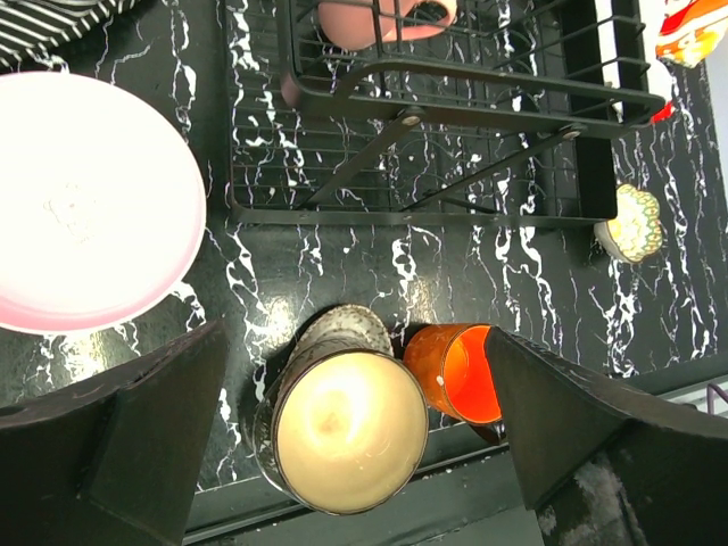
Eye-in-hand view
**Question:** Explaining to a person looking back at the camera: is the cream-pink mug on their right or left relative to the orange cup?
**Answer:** Right.

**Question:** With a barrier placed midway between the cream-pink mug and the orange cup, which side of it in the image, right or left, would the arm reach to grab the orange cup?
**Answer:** Right.

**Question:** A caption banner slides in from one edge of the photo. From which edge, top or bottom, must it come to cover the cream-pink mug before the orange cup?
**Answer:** Top.

